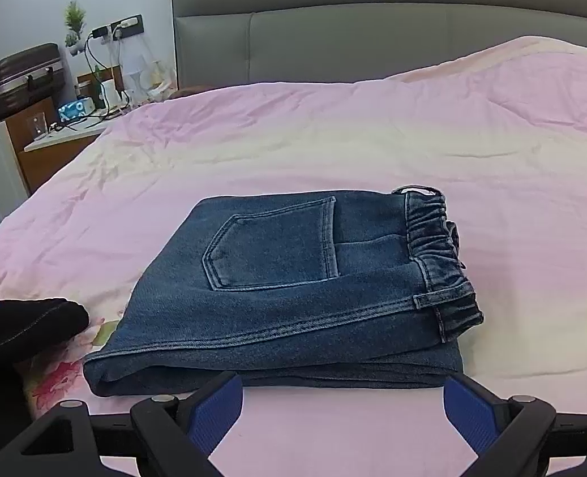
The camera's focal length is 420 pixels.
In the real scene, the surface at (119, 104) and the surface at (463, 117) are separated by 157 centimetres, point to point.
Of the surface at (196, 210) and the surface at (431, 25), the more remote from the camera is the surface at (431, 25).
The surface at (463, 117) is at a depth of 91 centimetres.
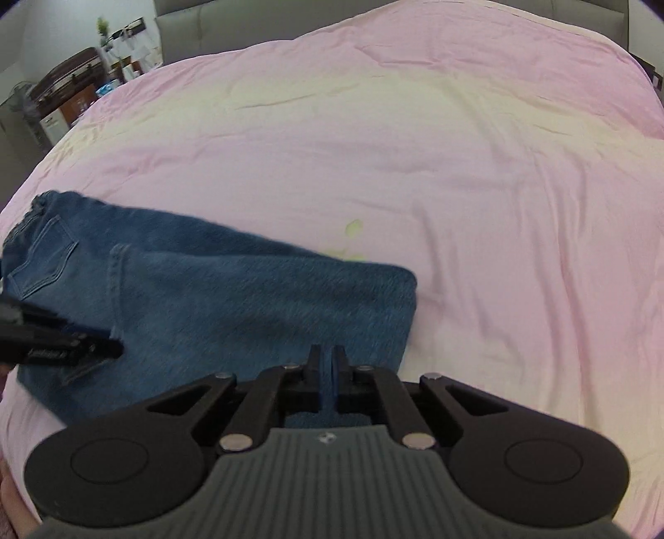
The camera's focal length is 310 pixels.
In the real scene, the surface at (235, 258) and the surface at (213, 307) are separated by 4 centimetres, point to point.
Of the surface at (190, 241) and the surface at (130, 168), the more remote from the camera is the surface at (130, 168).
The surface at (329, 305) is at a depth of 20 centimetres.
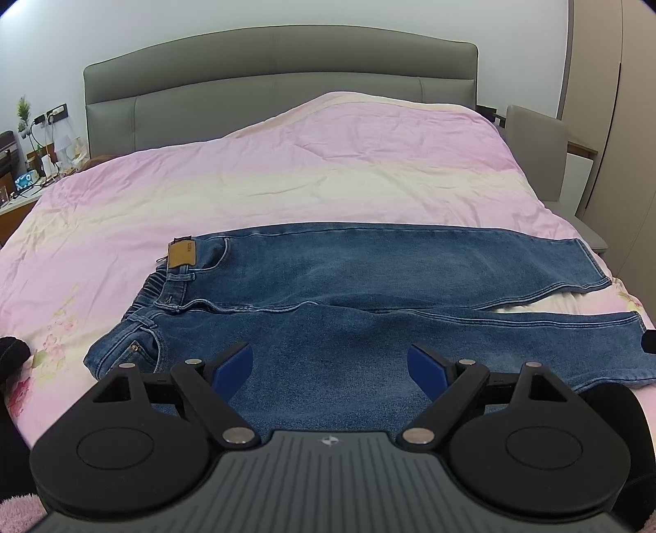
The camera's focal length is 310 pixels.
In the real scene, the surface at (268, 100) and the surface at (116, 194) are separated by 75 centimetres, point to point.
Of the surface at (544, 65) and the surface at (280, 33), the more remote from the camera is the surface at (544, 65).
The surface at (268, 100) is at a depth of 114 centimetres.
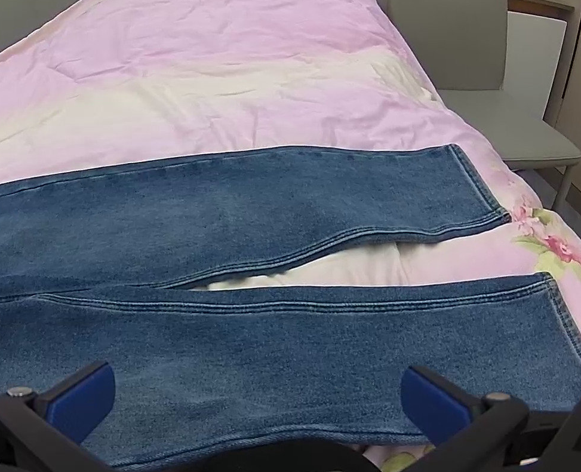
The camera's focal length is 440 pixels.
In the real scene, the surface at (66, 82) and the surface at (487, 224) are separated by 87 centimetres, point to point.
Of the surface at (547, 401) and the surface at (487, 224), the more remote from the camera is the surface at (487, 224).
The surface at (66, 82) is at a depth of 86 centimetres.
